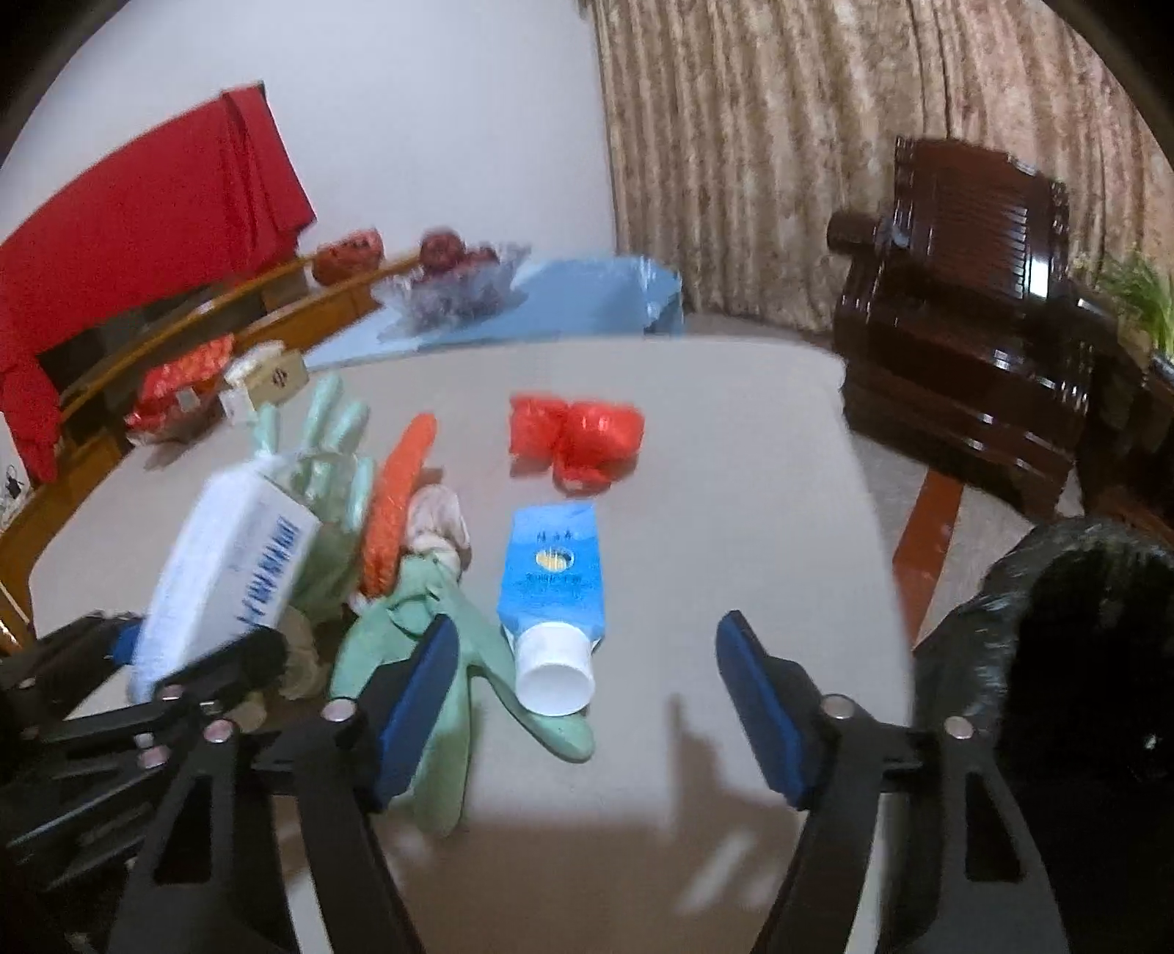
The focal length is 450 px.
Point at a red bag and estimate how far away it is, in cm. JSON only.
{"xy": [588, 439], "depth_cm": 25.8}
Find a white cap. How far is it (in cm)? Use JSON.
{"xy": [552, 654], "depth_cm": 14.3}
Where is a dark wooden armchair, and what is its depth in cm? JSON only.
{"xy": [927, 382], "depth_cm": 87.8}
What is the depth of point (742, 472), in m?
0.266
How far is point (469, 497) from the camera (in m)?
0.281
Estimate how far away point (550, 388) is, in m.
0.391
